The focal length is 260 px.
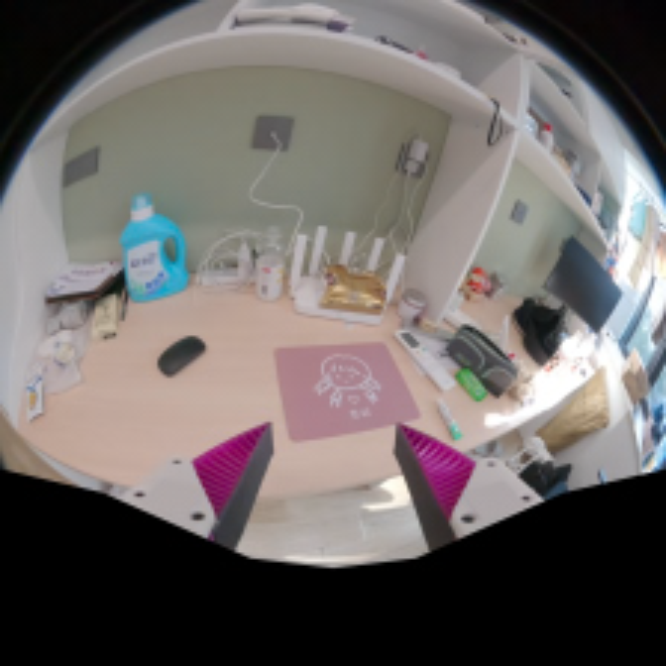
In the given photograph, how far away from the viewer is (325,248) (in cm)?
72.4

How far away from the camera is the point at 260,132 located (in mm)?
455

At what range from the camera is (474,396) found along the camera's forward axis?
53.4 cm

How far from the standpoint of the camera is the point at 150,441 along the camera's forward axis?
32.0cm

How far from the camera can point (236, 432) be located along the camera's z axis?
38.4 cm

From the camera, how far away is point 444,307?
64.5 cm

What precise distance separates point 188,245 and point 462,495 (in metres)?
0.761

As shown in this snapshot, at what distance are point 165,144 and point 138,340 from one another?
487 mm

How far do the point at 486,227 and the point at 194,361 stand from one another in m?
0.691

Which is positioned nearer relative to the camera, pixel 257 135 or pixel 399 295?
pixel 257 135

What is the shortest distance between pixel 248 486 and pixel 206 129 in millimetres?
688

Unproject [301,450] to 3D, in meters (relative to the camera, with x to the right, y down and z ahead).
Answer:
(-0.051, 0.191, 0.388)

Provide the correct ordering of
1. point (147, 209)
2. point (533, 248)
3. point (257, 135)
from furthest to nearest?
1. point (533, 248)
2. point (257, 135)
3. point (147, 209)

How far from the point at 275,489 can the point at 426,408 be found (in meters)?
0.335

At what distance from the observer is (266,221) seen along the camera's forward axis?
0.629 metres

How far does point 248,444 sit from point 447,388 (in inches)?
20.11

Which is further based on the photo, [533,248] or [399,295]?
[533,248]

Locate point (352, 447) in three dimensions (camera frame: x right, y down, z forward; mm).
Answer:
(32, 195, 410)

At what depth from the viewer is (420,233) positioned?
2.367ft

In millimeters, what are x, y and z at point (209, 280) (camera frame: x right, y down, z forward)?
(-333, -138, 636)

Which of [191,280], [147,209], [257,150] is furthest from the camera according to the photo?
[191,280]

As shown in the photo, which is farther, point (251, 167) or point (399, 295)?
point (399, 295)

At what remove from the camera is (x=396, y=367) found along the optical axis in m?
0.568
